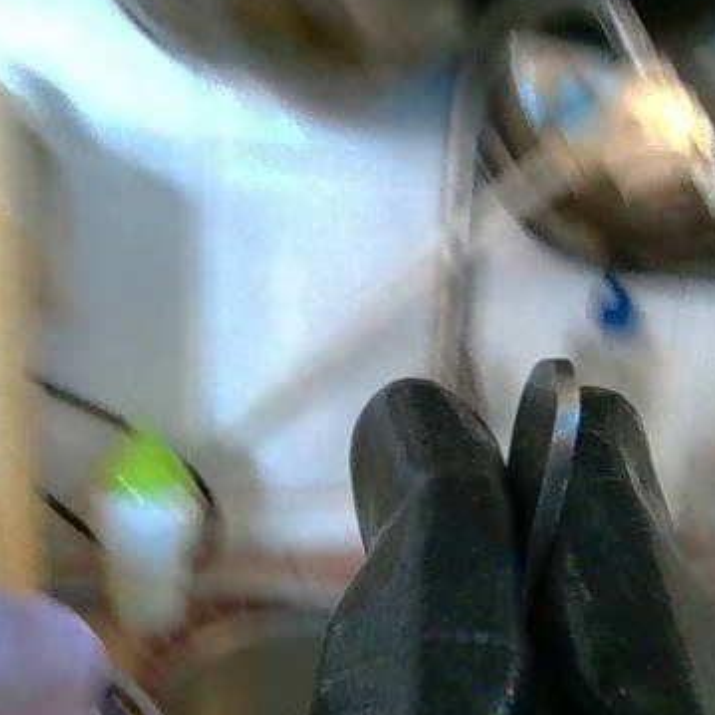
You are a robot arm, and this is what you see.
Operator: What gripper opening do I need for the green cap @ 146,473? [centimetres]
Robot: I'd say 4.1 cm.
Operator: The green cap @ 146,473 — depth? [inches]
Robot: Estimated at 17.4 in.
